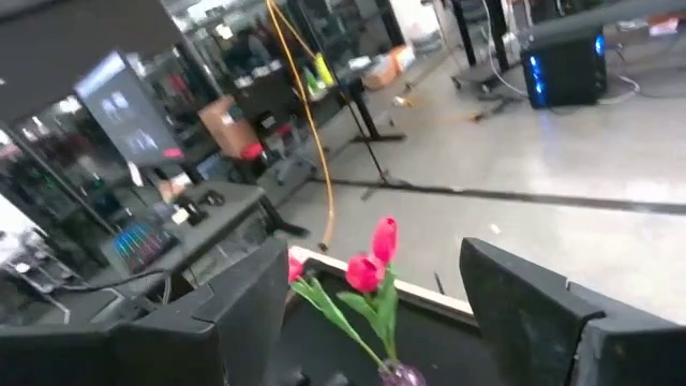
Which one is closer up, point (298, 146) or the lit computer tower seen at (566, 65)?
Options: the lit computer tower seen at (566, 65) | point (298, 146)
the lit computer tower seen at (566, 65)
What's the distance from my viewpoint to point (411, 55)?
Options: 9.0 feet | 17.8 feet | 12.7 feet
17.8 feet
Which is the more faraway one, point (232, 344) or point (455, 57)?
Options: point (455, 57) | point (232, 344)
point (455, 57)
